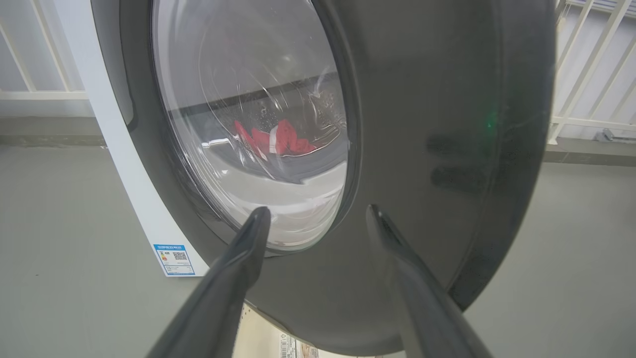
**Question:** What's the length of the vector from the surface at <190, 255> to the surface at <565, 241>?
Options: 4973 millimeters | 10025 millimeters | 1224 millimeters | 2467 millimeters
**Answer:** 1224 millimeters

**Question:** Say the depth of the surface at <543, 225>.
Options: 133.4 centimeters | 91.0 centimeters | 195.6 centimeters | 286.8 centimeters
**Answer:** 91.0 centimeters

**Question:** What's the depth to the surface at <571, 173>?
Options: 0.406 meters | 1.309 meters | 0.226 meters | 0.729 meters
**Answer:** 1.309 meters

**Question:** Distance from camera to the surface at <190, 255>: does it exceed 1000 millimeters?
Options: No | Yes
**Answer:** No

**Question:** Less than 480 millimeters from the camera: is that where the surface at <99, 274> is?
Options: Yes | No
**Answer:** No

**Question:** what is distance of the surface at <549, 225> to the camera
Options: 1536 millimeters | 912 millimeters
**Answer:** 912 millimeters

